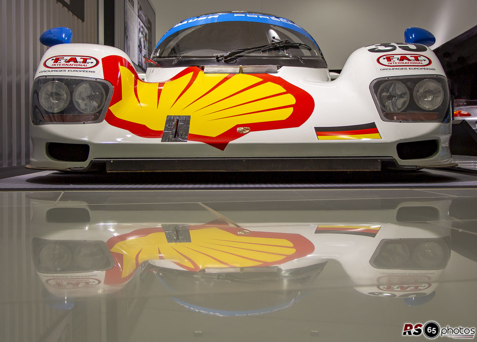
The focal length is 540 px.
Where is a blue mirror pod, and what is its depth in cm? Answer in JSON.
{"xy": [56, 36], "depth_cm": 280.6}
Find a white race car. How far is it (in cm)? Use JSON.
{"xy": [238, 103], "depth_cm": 251.1}
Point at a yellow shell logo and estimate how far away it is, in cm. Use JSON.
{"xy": [205, 103], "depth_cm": 250.5}
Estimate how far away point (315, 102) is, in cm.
252.8
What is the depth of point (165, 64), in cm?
290.8
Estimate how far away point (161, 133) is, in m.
2.439
